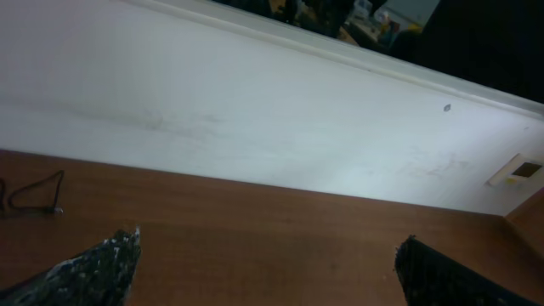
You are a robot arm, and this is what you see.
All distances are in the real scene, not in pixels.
Measured point to point, pixel x=246, y=116 and pixel x=134, y=81 are 9.1 inches apart.
As the crow flies, pixel x=166, y=128 to pixel x=78, y=210 is 9.1 inches.
In this photo, of pixel x=246, y=116 and pixel x=200, y=58, the one closer to the camera is pixel x=200, y=58.
